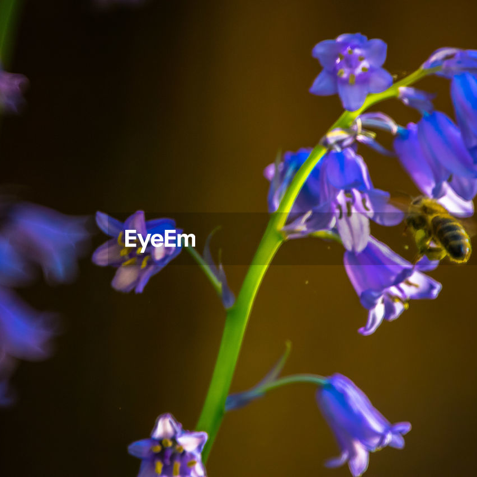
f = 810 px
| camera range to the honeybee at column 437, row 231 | 15.2 centimetres |
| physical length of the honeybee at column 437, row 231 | 1.5 centimetres |
